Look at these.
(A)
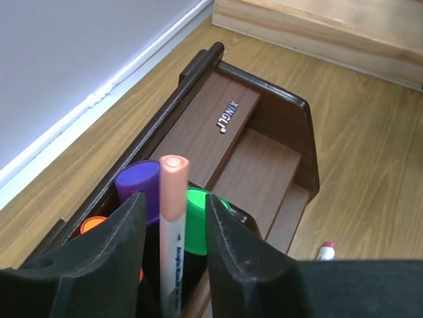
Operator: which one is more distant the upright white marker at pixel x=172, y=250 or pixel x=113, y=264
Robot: Comparing how far the upright white marker at pixel x=172, y=250 and pixel x=113, y=264 are from the camera, the farther is the upright white marker at pixel x=172, y=250.
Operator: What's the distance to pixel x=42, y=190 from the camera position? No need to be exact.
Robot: The camera sees pixel x=42, y=190 at a depth of 319 mm.
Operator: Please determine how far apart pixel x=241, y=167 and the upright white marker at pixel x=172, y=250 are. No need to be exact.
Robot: The real-world distance between pixel x=241, y=167 and the upright white marker at pixel x=172, y=250 is approximately 126 mm.
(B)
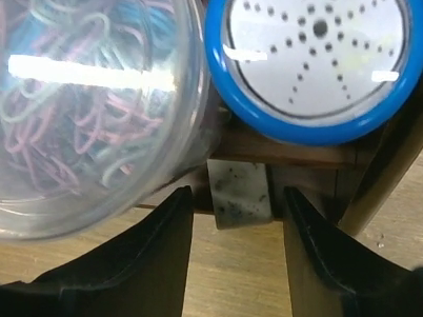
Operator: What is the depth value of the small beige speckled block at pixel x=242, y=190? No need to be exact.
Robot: The distance between the camera and the small beige speckled block at pixel x=242, y=190 comes out to 151 mm.
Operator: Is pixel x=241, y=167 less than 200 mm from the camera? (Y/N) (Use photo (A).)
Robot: N.
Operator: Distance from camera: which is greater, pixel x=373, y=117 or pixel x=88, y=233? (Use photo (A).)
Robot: Of pixel x=373, y=117 and pixel x=88, y=233, the one sitting further away is pixel x=373, y=117.
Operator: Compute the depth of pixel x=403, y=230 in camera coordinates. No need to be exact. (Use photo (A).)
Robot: The distance between the lens and pixel x=403, y=230 is 345 mm.
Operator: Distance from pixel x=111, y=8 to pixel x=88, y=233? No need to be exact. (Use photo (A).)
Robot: Going straight from pixel x=88, y=233 to pixel x=111, y=8 covers 336 mm.
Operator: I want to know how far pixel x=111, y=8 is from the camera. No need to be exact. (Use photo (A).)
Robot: Pixel x=111, y=8 has a depth from the camera of 363 mm.
